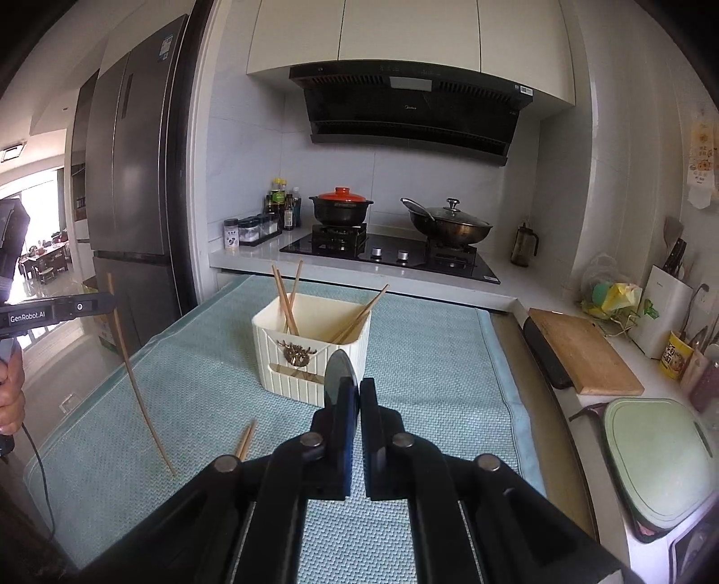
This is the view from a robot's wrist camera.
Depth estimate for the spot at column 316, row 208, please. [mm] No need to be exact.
1015

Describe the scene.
This is a kitchen seen from behind a dark two-jawed gripper, with a blue-green cloth spread out in front of it. A cream container holding some thin sticks stands on the cloth, and another gripper held by a hand is at the left. Behind are a stove with two covered pans, a black range hood and a tall dark fridge, with cutting boards on the counter to the right.

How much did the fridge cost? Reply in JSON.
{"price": null, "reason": "can't tell from the photo"}

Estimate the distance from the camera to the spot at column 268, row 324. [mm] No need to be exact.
430

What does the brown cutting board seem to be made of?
Wood

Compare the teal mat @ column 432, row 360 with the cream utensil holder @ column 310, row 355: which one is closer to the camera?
cream utensil holder

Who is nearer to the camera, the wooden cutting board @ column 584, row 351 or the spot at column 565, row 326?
wooden cutting board @ column 584, row 351

